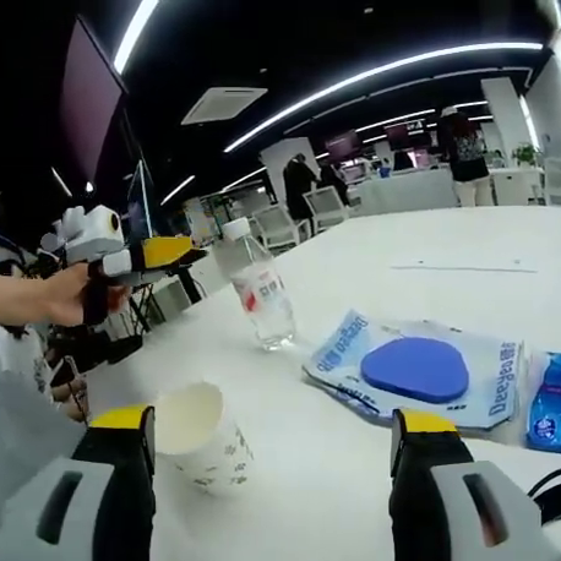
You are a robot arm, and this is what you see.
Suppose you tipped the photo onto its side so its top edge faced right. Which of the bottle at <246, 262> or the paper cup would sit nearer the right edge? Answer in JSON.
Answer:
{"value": "the bottle"}
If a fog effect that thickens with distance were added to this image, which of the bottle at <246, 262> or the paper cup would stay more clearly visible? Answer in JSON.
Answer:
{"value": "the paper cup"}
